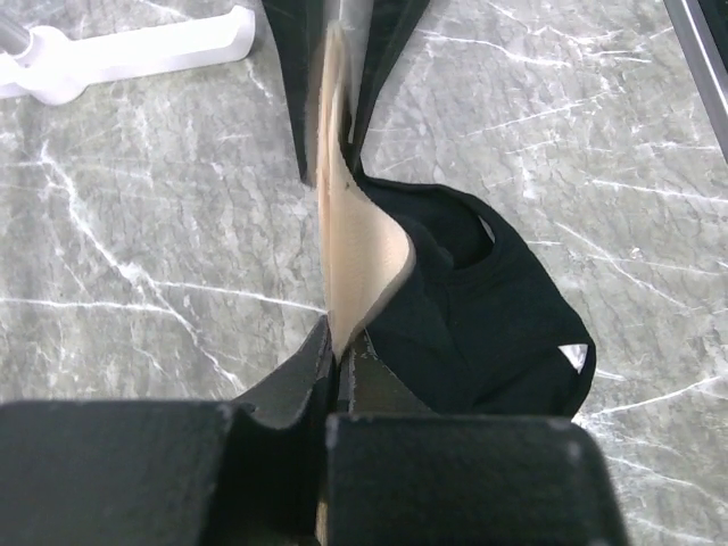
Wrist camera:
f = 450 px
The surface at [19, 287] is at a depth of 35.0 centimeters.
The surface at [509, 269] is at a depth of 28.7 centimeters.
The surface at [278, 289] is at a depth of 32.0 centimeters.
The surface at [592, 447] is at a depth of 3.3 centimeters.
The surface at [539, 213] is at a depth of 30.5 centimeters.
The surface at [466, 41] is at a depth of 34.3 centimeters.
